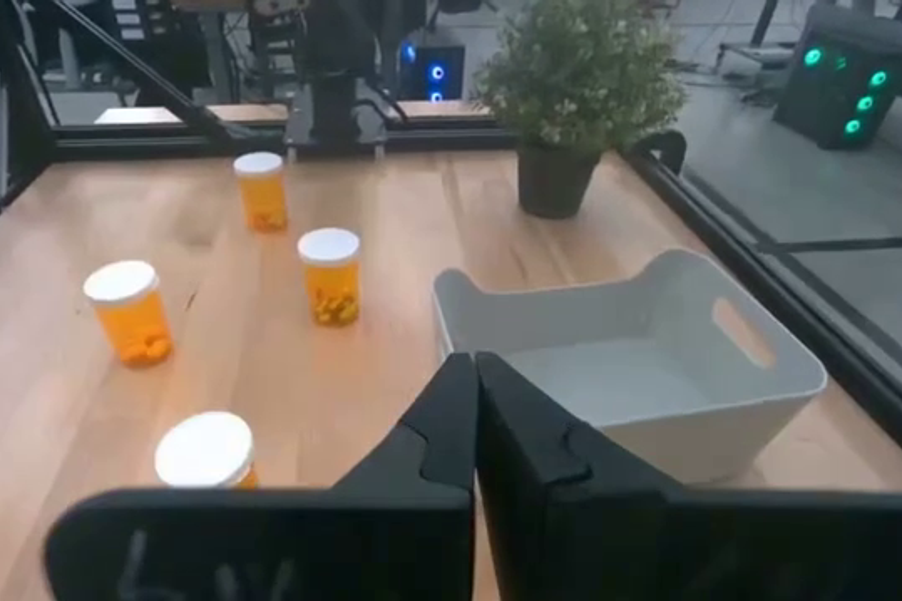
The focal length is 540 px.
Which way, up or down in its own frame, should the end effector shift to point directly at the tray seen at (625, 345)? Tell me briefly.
Move the gripper down.
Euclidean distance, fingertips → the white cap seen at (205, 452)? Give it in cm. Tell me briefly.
It's 19.1 centimetres.
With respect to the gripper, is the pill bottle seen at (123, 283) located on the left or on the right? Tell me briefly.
I'd say left.
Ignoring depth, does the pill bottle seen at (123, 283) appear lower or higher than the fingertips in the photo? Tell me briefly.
The pill bottle seen at (123, 283) is higher in the photo.
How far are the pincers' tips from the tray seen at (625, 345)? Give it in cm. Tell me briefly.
My estimate: 33.7 centimetres.
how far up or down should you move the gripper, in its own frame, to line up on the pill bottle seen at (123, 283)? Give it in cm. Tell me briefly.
The gripper should go 6.1 centimetres down.
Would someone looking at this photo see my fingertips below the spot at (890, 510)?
No.
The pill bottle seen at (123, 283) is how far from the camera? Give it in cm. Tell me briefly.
I'd estimate 36.3 centimetres.
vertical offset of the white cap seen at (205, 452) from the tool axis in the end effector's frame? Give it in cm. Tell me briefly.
Move 10.2 centimetres down.
